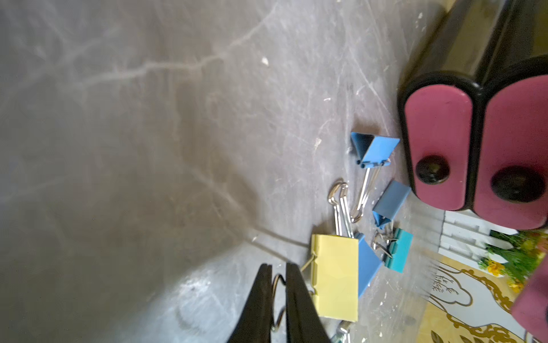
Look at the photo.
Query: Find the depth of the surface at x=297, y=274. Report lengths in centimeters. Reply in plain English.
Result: The surface at x=297, y=274 sits about 8.4 cm away.
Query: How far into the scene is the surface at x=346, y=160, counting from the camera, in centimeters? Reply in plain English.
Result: Estimated at 16.0 cm.
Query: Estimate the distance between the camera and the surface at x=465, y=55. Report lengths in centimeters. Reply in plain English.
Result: 16.8 cm.
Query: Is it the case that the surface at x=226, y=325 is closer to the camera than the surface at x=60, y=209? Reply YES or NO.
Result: NO
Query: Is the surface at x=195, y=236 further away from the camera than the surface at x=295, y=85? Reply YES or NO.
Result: NO
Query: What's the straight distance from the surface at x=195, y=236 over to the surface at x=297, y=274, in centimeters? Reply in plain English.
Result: Just about 4.9 cm.
